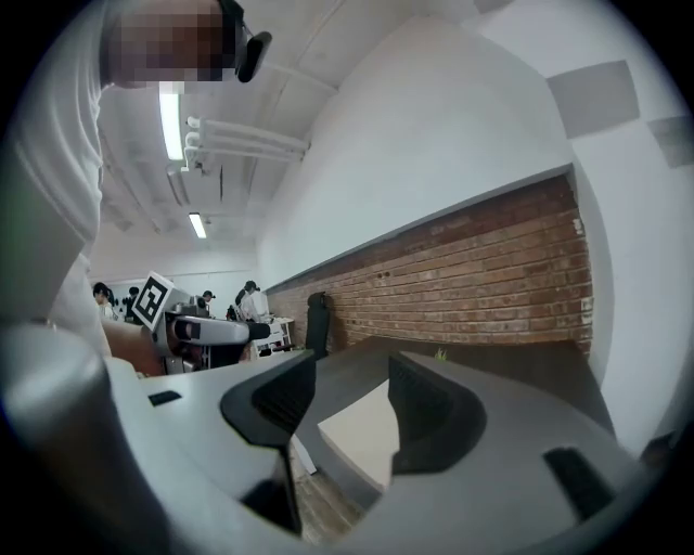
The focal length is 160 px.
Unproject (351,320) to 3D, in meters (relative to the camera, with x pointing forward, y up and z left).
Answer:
(1.444, -0.445, 0.005)

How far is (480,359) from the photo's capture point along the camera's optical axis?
1.749ft

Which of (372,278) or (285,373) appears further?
(372,278)

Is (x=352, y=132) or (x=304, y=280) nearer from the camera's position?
(x=352, y=132)

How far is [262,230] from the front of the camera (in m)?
3.777

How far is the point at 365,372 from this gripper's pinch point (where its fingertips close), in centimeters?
72.2

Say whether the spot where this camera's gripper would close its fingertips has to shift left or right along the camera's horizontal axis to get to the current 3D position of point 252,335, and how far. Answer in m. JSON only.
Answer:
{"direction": "left", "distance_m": 0.119}

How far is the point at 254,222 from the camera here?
378.7 cm

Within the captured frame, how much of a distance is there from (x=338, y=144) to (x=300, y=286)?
1.866 m

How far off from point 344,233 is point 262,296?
4.223 m

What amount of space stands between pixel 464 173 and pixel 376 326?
43.66 inches

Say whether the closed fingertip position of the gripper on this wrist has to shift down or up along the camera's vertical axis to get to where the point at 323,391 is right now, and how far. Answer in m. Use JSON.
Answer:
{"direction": "down", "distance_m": 0.440}

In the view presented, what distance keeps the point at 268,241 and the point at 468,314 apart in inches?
142.45

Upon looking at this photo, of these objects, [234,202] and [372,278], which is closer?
[372,278]

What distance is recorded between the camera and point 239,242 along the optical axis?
14.183ft

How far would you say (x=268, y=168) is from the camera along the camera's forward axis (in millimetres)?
2191

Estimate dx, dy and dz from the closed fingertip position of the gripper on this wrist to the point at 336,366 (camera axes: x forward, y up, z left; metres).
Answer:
(0.680, -0.453, 0.076)

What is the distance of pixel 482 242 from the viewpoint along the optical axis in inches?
25.30

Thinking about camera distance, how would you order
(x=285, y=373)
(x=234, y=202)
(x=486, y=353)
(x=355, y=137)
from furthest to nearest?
(x=234, y=202), (x=355, y=137), (x=486, y=353), (x=285, y=373)

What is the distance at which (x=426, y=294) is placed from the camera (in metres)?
0.890

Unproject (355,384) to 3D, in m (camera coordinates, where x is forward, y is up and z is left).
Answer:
(0.605, -0.476, -0.011)

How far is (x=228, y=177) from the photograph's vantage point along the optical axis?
2.093m

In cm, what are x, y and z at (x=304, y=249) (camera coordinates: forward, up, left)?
(181.2, 24.8, 55.2)

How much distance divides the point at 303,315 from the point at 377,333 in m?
1.514

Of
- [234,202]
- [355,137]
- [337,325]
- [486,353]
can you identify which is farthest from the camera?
[234,202]

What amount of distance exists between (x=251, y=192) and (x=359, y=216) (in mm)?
2783

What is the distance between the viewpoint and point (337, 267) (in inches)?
61.74
